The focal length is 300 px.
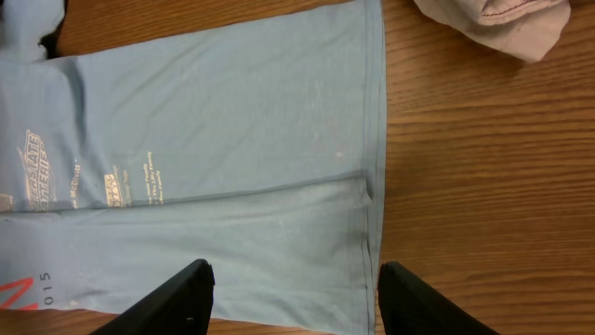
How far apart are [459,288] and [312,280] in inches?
5.83

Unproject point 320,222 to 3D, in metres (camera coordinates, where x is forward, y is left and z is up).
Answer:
(0.323, -0.027, -0.060)

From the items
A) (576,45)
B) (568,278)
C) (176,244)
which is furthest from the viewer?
(176,244)

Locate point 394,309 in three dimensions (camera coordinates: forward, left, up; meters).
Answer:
(0.081, -0.027, -0.039)

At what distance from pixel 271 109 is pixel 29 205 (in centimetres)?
37.1

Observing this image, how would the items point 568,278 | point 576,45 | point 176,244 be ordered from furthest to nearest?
1. point 176,244
2. point 568,278
3. point 576,45

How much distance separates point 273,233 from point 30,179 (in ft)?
1.144

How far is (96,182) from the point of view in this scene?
0.382 meters

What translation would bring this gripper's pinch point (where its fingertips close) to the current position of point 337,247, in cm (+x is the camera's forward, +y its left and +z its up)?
(22.6, -4.6, -5.2)

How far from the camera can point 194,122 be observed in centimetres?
34.3

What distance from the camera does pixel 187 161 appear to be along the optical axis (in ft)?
1.148

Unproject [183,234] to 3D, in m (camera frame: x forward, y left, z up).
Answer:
(0.361, 0.134, -0.081)

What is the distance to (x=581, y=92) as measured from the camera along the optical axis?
0.258m

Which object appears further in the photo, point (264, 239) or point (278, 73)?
point (264, 239)

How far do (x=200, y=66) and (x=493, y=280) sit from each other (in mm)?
374

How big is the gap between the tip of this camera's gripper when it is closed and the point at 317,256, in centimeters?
24.2

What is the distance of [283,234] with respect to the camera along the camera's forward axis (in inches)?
13.12

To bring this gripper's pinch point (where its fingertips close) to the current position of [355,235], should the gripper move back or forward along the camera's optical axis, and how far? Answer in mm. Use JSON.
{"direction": "forward", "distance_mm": 221}

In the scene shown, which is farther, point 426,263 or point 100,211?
point 100,211

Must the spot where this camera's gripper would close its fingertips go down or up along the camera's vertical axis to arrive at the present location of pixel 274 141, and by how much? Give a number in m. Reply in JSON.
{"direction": "up", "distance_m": 0.061}

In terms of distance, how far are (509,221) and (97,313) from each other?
0.508 m

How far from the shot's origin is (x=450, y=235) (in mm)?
294

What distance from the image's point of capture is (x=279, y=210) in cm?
33.1

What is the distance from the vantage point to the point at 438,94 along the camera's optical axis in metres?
0.284

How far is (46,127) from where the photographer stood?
39.1 cm

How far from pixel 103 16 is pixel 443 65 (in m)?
0.384
